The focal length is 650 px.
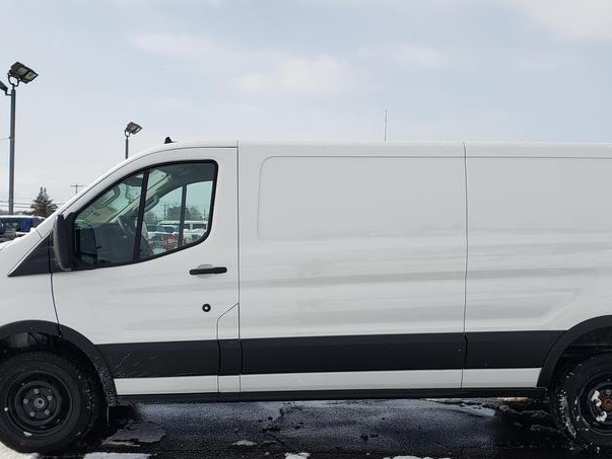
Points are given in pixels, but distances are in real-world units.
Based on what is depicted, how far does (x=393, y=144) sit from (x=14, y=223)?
2162cm

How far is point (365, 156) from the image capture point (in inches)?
178

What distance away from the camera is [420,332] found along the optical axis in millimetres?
4439

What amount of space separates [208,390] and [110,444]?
37.7 inches

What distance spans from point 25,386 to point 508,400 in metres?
4.20

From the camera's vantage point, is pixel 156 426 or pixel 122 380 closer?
pixel 122 380

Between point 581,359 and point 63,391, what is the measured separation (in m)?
3.72

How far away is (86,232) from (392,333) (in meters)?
2.21

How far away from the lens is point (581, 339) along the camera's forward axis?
4.57m

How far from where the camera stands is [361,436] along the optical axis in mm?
4968

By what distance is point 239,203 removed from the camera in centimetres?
446

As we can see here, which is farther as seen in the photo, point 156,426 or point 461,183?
point 156,426

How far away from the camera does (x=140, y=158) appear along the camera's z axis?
15.1 feet

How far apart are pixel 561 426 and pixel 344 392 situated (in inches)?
63.2

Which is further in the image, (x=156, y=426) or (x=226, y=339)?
(x=156, y=426)

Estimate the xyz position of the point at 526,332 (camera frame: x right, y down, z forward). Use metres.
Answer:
(1.55, 0.73, 4.45)

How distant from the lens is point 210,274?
4.40m

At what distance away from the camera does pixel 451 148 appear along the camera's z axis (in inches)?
179

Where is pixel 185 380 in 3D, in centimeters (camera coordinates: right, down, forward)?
(-84, 106, 447)

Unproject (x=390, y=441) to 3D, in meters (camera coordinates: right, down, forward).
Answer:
(0.65, 1.63, 4.83)

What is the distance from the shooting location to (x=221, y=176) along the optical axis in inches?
177
